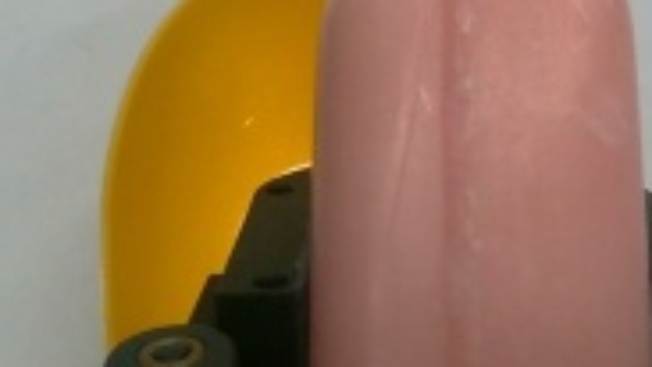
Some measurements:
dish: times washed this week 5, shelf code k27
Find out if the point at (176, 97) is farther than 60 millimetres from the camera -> Yes
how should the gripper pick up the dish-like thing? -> pinch it gently by the rim
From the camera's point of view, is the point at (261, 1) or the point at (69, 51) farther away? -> The point at (69, 51)
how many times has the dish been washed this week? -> the dish has been washed 5 times this week.
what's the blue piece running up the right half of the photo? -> it's pink, not blue
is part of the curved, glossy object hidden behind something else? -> yes, partly hidden
